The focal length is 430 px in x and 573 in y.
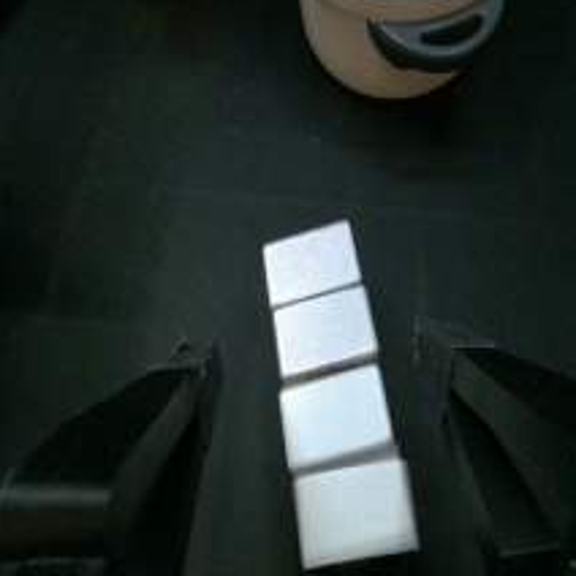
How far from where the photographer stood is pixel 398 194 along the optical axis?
0.205 m

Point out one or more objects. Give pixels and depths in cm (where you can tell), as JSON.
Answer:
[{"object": "sushi roll", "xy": [324, 430]}, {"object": "round white pot", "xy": [400, 1], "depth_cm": 17.8}]

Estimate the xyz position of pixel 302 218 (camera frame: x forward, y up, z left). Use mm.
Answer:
(208, 25, -7)

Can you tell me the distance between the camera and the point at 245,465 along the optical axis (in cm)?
17.4

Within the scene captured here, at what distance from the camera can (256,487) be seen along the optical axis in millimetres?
171

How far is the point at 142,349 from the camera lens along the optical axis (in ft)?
0.653

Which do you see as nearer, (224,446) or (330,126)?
(224,446)

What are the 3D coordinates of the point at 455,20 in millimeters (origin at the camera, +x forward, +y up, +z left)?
(181, 86, -72)

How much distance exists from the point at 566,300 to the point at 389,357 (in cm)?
7.7

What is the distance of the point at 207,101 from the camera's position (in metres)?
0.245

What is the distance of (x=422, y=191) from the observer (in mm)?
203

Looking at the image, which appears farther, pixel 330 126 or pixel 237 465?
pixel 330 126

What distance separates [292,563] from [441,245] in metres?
0.119

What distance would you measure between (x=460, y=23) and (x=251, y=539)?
0.599 feet

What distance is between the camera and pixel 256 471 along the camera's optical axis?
0.566 feet

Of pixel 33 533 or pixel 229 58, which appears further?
pixel 229 58

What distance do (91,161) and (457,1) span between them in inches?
7.79

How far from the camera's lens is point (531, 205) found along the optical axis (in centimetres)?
19.2
